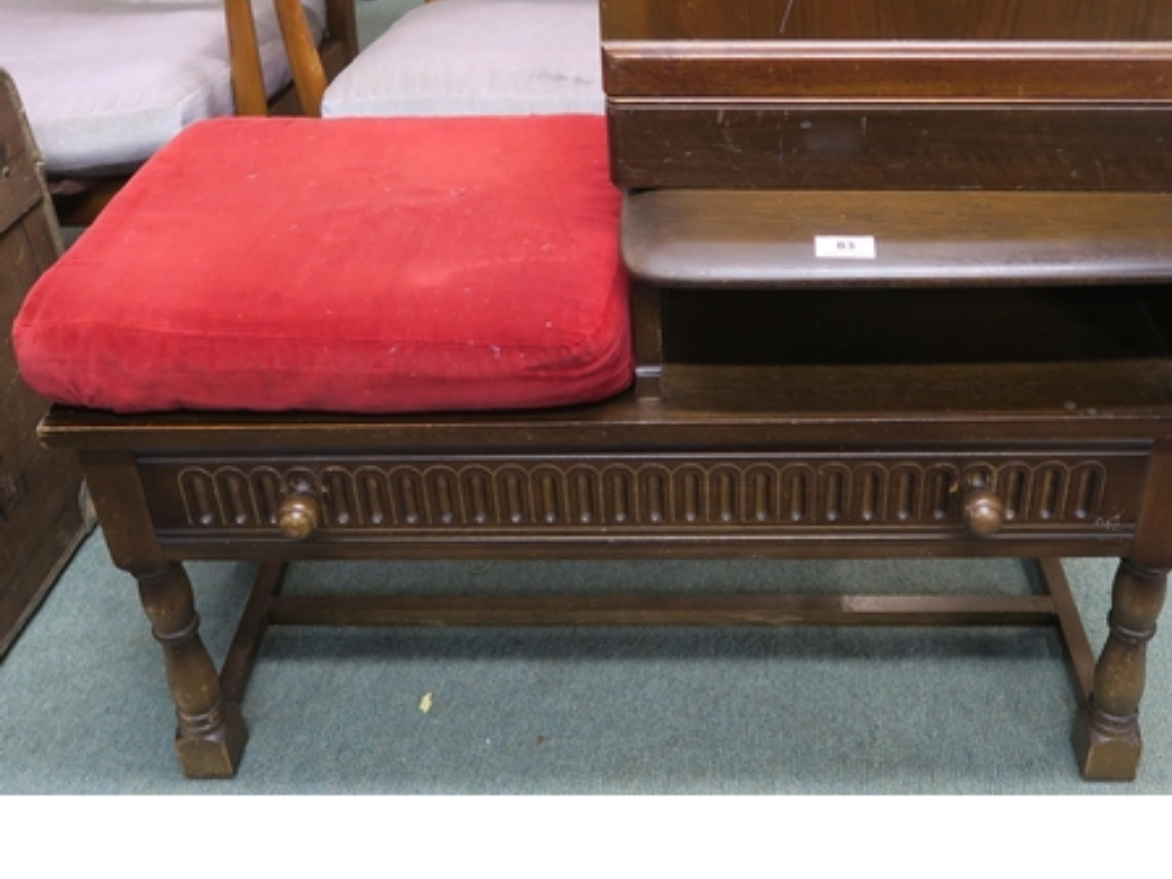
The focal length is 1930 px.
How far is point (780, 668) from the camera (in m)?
1.750
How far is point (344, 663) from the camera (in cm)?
176.9
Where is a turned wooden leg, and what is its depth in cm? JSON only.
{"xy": [1120, 678], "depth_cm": 157.1}
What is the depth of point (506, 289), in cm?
143.8
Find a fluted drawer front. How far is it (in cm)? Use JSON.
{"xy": [644, 493], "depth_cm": 149.3}
